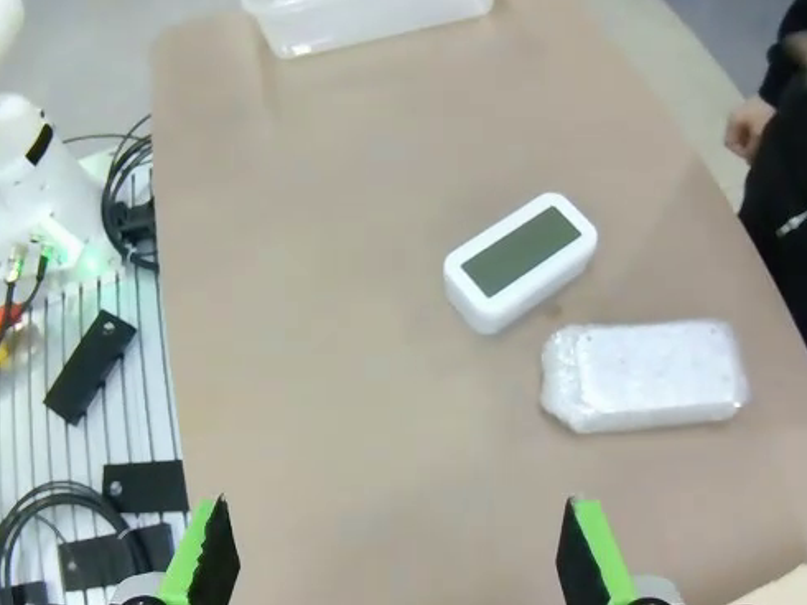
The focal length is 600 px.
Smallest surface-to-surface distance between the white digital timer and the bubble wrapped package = 1.3 inches
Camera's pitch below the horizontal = 63°
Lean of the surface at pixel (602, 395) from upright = 89°
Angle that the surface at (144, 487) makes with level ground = 6°
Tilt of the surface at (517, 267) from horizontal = 1°
